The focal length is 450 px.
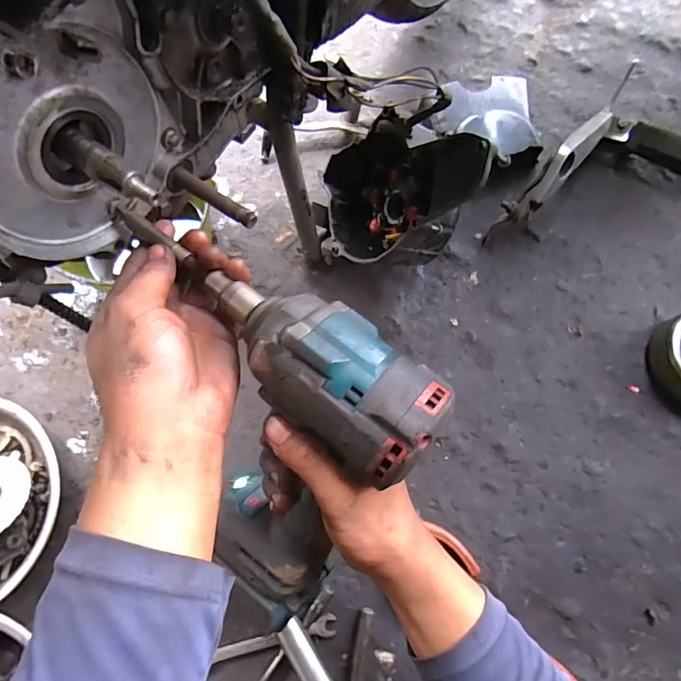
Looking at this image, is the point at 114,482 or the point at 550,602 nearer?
the point at 114,482

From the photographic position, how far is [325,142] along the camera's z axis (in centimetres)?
60.7

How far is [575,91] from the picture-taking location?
25.17 inches

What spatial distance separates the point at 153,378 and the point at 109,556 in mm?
78

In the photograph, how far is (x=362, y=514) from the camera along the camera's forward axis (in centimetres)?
24.5

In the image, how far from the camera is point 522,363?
513 mm

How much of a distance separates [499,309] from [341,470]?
1.213 ft

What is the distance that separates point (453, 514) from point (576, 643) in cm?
16.6

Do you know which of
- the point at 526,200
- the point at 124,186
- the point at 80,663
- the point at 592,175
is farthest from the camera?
the point at 592,175

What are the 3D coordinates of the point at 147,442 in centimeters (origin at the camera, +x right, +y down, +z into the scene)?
(-9.0, 4.8, 20.8)

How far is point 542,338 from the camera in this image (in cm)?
52.4

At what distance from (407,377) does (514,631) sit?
0.177 meters

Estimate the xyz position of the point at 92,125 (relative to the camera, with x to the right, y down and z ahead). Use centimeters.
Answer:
(-13.7, -11.9, 25.0)

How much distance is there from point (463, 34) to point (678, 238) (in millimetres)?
421

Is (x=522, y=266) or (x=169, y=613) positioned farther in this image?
(x=522, y=266)

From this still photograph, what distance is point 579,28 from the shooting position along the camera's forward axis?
66.7cm

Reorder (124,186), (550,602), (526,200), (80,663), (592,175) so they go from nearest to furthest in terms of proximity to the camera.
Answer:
(80,663), (124,186), (550,602), (526,200), (592,175)

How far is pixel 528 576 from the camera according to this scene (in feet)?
1.469

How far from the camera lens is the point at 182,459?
21.5cm

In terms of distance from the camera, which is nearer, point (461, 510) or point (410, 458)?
point (410, 458)

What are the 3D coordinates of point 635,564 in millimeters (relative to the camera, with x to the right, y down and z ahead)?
(304, 231, 450)

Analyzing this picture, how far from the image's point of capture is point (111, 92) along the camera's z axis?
24.8 centimetres

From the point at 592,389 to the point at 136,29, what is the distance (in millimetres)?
523
